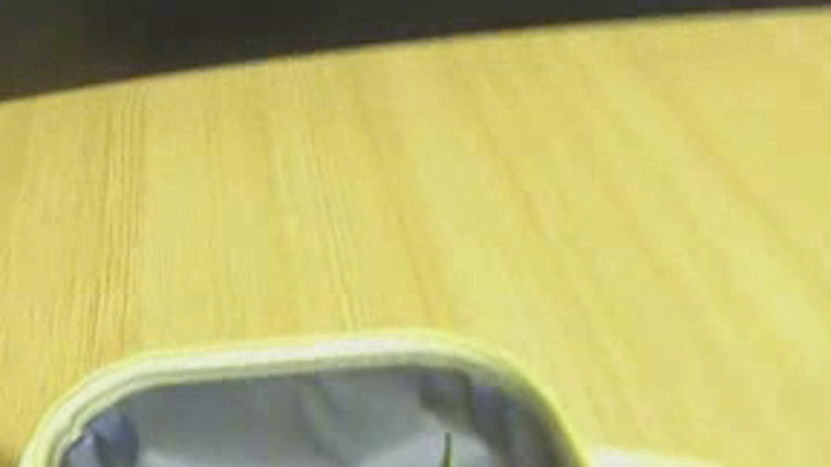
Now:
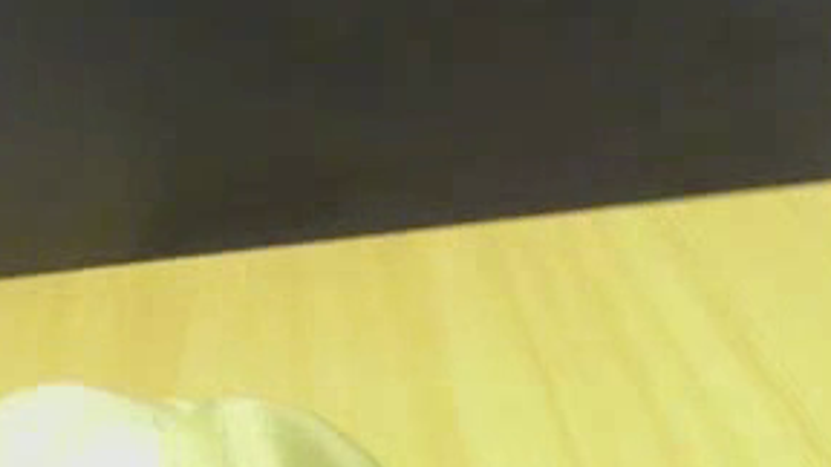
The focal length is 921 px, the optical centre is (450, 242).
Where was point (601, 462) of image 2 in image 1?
[576, 264]
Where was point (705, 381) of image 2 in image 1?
[674, 193]
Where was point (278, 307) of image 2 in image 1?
[239, 133]
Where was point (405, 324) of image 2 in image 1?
[369, 145]
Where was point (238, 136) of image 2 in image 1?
out of view
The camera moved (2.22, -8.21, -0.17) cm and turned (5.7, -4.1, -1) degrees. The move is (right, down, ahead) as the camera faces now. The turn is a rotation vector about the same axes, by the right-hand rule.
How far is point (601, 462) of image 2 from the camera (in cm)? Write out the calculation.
Match in image 1: (576, 264)
Lens distortion: too large to triangulate
Depth by eye ~ 54.7 cm
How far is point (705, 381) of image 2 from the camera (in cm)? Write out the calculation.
Match in image 1: (674, 193)
Lens distortion: too large to triangulate
Depth by eye ~ 60.2 cm
